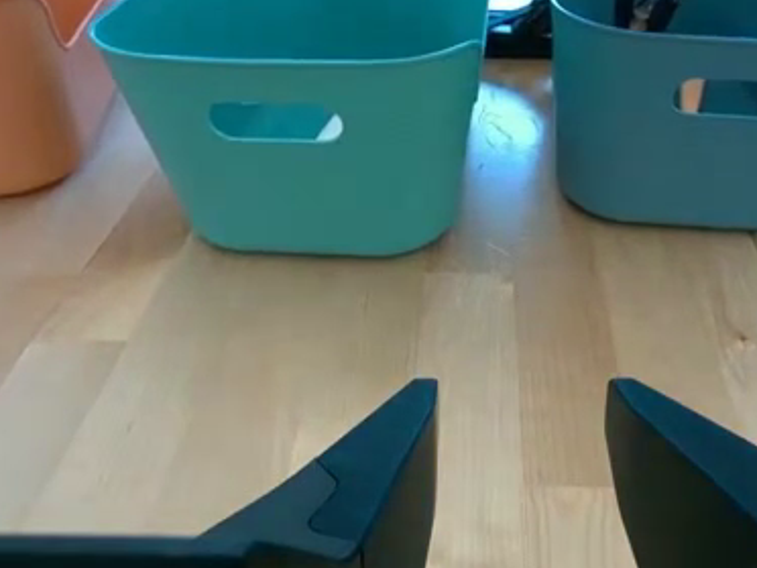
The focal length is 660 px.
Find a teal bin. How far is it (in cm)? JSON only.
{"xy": [257, 17], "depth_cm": 47.9}
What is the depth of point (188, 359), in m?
0.313
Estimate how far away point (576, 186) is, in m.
0.394
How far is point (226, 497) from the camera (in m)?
0.257
